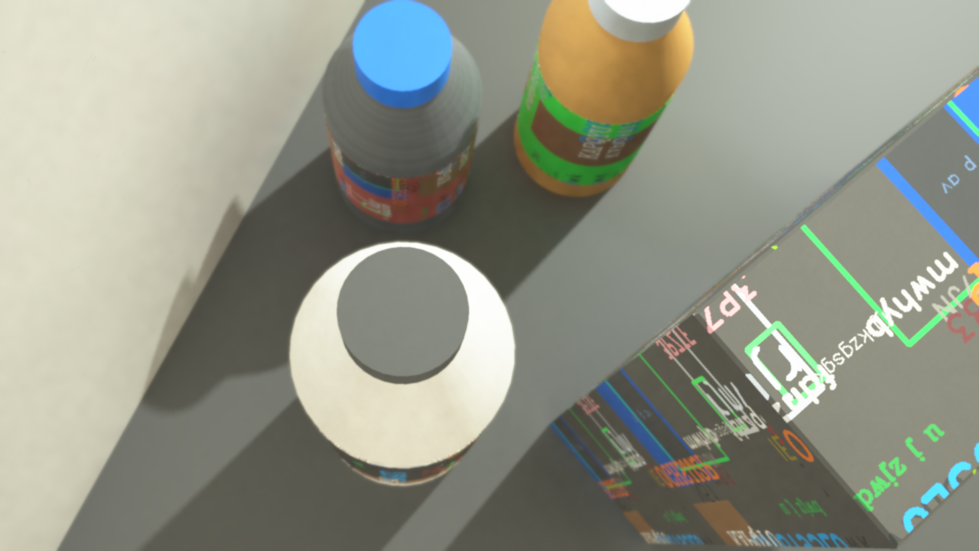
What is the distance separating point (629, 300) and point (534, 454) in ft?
0.239

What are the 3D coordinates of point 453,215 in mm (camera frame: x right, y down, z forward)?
(-15, -24, 429)

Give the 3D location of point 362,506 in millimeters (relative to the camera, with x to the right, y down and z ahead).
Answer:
(-48, 87, 398)

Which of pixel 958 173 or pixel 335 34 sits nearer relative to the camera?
pixel 958 173

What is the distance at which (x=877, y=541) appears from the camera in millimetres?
206

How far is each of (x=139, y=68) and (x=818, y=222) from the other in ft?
0.559

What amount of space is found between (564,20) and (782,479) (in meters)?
0.172

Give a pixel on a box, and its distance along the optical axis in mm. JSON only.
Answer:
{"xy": [814, 366], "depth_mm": 207}

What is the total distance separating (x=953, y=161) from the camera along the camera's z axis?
8.66 inches

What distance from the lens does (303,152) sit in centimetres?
43.0

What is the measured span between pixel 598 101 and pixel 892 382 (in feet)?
0.535

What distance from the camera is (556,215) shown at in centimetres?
43.2

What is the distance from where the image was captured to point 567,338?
42.0cm

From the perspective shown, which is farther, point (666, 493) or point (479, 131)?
point (479, 131)

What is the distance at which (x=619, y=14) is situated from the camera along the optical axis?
31.0cm

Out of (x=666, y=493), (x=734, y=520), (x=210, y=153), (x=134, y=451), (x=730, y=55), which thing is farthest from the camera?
(x=730, y=55)

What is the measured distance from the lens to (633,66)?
0.332 meters

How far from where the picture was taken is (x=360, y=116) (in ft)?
1.113
